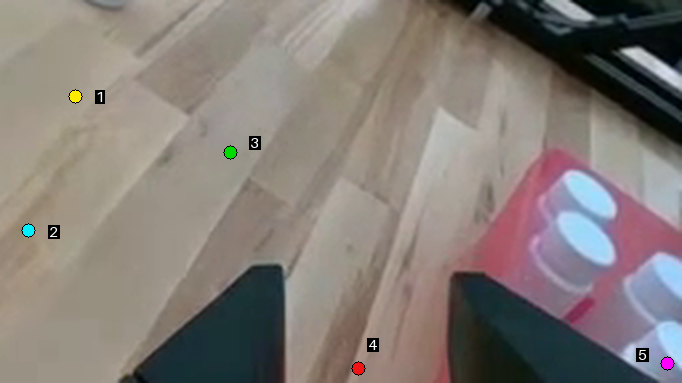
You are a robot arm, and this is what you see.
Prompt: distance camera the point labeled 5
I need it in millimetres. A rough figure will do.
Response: 409

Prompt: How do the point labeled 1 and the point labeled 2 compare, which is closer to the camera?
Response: point labeled 2

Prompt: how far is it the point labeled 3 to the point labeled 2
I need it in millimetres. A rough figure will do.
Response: 135

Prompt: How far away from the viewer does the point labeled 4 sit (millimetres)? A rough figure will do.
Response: 404

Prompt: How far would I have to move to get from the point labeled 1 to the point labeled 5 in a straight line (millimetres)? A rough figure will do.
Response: 315

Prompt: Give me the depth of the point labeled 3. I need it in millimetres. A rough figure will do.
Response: 467

